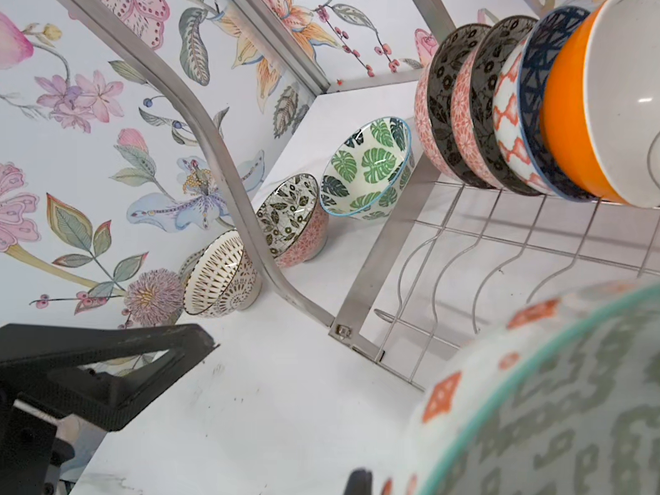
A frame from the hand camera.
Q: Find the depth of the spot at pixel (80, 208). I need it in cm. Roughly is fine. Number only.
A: 65
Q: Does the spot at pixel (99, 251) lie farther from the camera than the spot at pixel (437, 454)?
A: Yes.
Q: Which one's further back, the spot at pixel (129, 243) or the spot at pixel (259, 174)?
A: spot at pixel (259, 174)
